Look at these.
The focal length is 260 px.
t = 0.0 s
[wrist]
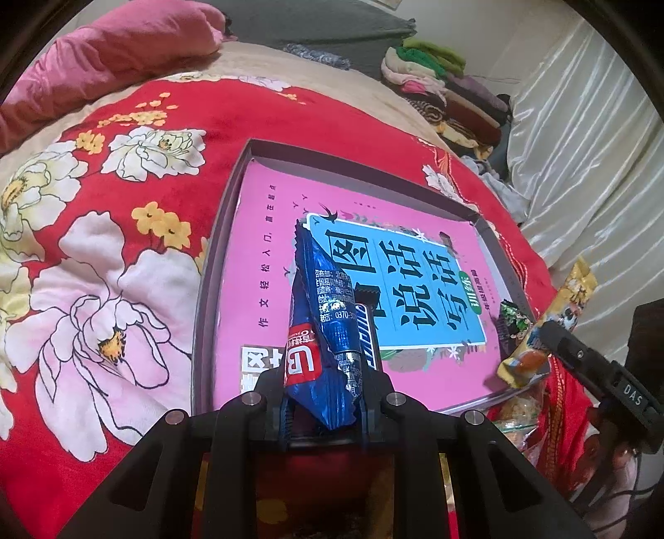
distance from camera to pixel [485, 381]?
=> 17.6 centimetres.
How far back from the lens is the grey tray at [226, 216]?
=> 15.2 centimetres.
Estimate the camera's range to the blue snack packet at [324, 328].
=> 7.7 centimetres.
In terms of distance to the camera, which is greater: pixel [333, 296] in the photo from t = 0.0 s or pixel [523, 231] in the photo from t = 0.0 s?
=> Pixel [523, 231] in the photo from t = 0.0 s.
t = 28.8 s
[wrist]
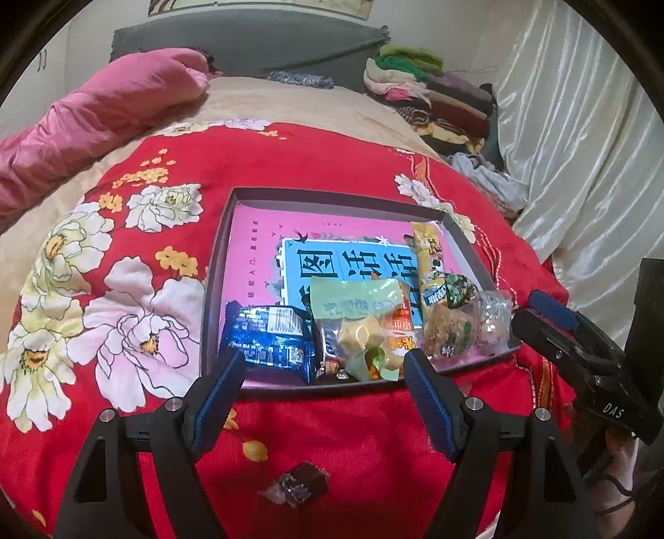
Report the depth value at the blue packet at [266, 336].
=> 17.4 centimetres.
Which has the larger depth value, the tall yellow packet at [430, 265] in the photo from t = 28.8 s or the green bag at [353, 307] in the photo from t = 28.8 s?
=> The tall yellow packet.
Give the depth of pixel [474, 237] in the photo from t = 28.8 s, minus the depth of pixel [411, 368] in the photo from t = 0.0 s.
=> 21.0 centimetres.
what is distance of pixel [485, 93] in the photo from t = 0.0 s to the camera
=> 113.3 centimetres.
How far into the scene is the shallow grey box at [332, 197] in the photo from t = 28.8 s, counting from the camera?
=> 30.8 centimetres.
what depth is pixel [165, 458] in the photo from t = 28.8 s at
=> 4.7 centimetres.
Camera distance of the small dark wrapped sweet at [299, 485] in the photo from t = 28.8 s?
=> 12.1 centimetres.
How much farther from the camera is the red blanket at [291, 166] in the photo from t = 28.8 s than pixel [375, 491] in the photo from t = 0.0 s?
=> 29.5 centimetres.
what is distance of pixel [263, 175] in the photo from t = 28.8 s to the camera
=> 35.5 centimetres.
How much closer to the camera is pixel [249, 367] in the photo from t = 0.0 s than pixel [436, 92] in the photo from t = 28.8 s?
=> 110.4 centimetres.
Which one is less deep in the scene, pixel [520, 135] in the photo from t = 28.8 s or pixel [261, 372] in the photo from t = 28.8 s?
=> Pixel [261, 372] in the photo from t = 28.8 s.
